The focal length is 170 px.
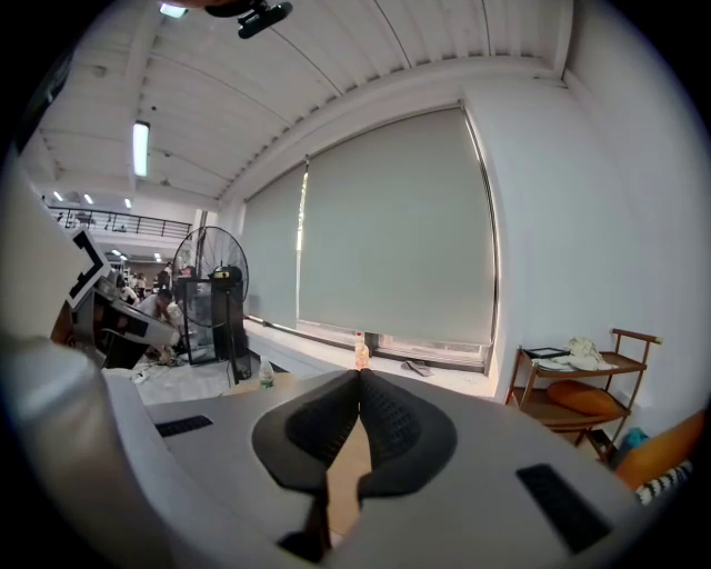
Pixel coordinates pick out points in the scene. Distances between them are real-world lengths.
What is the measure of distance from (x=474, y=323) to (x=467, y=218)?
75.2 centimetres

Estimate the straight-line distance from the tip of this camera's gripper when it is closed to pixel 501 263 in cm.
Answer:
122.8

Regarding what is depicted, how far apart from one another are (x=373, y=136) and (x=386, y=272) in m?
1.46

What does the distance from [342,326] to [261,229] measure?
209.7 cm

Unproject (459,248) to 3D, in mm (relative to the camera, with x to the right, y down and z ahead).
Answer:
(707, -273, 1083)

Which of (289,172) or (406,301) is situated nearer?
(406,301)

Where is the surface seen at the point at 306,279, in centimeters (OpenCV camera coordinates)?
(-59.9, -8.1, 182.9)

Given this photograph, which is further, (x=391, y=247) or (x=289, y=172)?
(x=289, y=172)

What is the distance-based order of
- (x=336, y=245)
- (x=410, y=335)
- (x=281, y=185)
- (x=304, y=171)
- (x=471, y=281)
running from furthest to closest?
1. (x=281, y=185)
2. (x=304, y=171)
3. (x=336, y=245)
4. (x=410, y=335)
5. (x=471, y=281)

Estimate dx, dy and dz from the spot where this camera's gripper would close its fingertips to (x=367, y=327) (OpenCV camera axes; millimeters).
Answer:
(71, 301, 1340)

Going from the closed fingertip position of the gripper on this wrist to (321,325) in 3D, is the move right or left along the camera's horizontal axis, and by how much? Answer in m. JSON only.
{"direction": "left", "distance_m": 0.391}

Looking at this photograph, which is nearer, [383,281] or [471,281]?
[471,281]

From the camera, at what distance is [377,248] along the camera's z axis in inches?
55.28

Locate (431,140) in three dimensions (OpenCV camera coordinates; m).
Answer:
(0.627, -1.279, 1.134)

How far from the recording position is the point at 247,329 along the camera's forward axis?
2.23 meters

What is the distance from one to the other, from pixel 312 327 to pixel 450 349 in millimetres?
1540

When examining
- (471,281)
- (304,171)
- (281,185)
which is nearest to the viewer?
(471,281)

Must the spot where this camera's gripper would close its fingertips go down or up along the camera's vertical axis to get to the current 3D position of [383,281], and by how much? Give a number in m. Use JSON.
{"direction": "up", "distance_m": 0.094}

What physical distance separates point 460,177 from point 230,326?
2.19m

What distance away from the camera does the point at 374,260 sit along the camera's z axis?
1413mm

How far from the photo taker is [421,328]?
1.22 metres

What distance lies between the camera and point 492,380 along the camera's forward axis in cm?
85.6

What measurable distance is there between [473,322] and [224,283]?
73.17 inches

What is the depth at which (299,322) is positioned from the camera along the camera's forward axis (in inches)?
76.16

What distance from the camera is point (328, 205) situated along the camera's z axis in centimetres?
168.7

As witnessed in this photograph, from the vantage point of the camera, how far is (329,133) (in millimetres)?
1542

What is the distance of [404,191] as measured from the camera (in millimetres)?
1274
